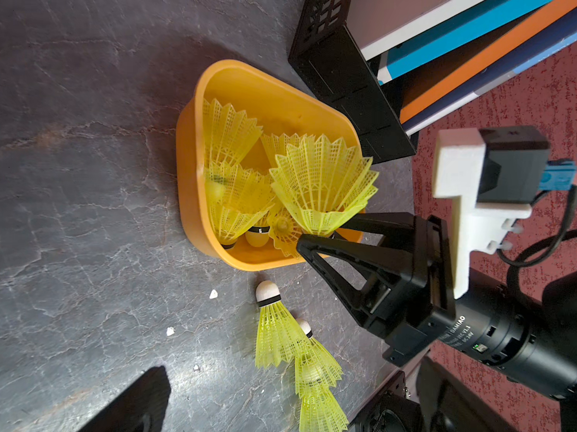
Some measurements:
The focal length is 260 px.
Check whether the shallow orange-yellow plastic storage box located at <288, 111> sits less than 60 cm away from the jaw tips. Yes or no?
Yes
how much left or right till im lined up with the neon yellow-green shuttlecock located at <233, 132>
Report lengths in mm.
51 mm to the left
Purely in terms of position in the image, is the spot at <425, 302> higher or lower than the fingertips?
Higher
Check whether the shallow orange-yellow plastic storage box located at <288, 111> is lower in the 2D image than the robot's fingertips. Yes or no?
No
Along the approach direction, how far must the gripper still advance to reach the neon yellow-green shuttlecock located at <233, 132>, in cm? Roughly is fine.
Roughly 17 cm
